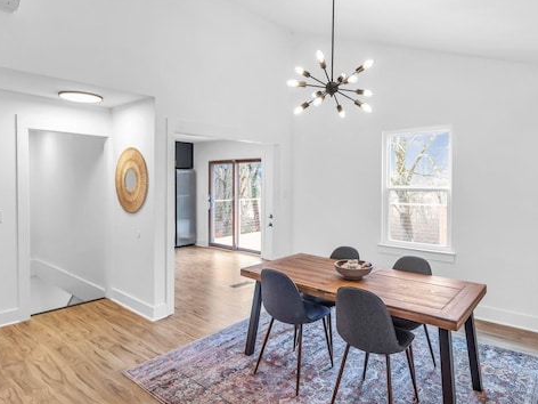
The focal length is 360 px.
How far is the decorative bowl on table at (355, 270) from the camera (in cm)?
276.4
